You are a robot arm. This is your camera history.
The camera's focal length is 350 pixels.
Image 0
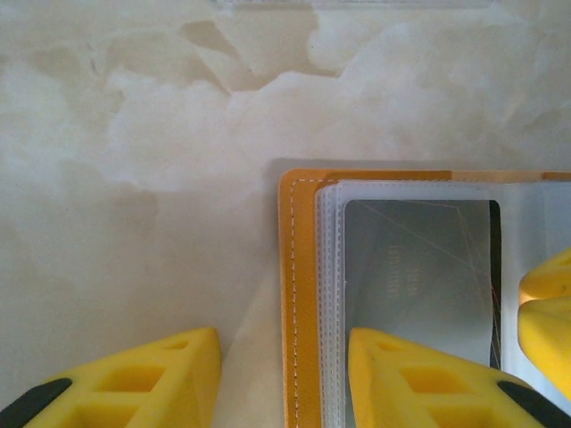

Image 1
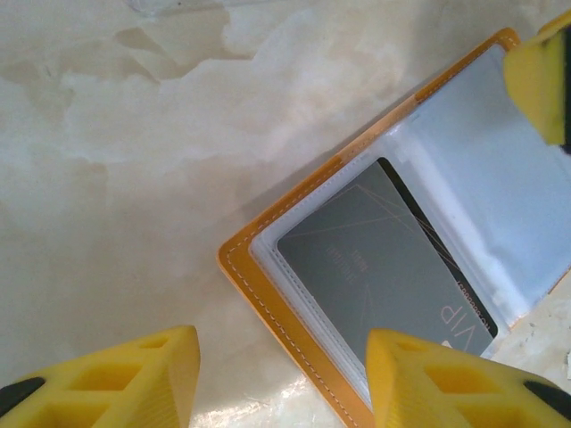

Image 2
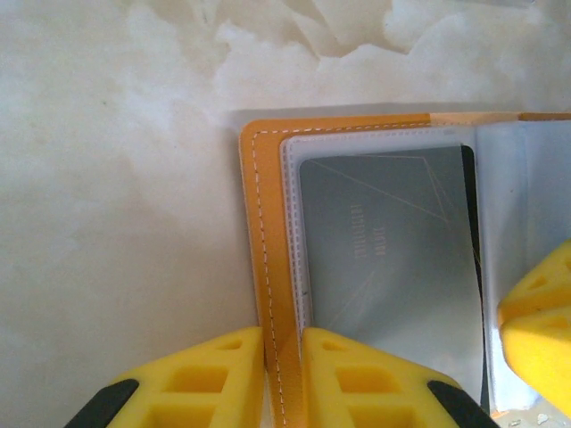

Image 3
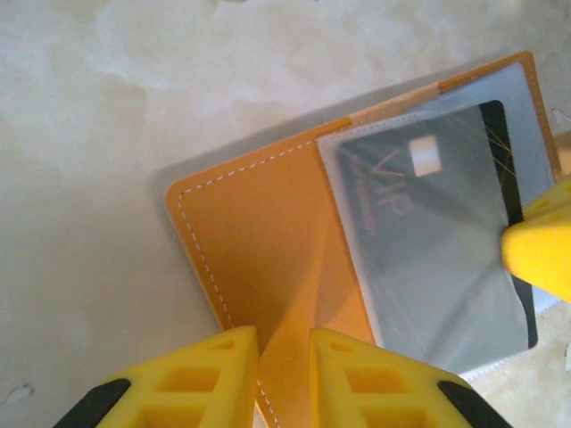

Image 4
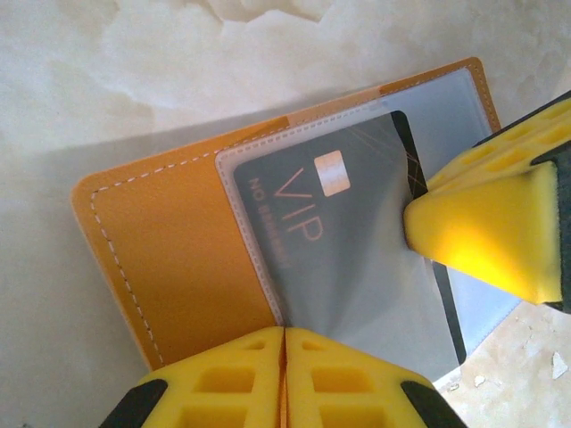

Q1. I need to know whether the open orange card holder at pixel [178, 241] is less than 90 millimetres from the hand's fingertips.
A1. Yes

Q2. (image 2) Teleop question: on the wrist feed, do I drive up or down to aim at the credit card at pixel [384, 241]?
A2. Up

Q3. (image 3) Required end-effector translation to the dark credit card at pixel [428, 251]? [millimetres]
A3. Right by 46 millimetres, up by 14 millimetres, forward by 26 millimetres

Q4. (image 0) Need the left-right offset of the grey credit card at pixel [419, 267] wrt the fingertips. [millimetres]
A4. Right by 39 millimetres

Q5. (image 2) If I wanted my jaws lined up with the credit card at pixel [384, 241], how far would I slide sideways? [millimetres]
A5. Right by 29 millimetres

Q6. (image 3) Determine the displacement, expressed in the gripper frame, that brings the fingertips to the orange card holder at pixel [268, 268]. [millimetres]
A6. Left by 4 millimetres, up by 16 millimetres, forward by 12 millimetres

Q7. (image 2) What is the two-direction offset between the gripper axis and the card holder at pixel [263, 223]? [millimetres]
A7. Left by 5 millimetres, up by 31 millimetres

